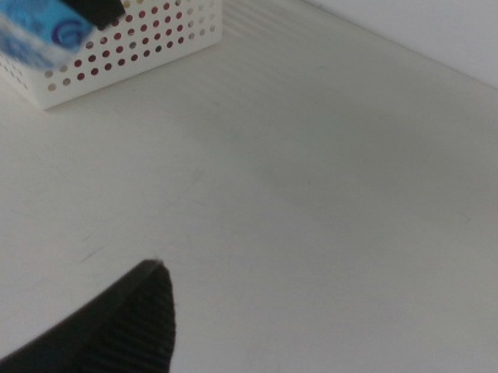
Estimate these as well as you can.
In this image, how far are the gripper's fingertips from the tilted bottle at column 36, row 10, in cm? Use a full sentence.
The separation between the fingertips and the tilted bottle at column 36, row 10 measures 31.8 centimetres.
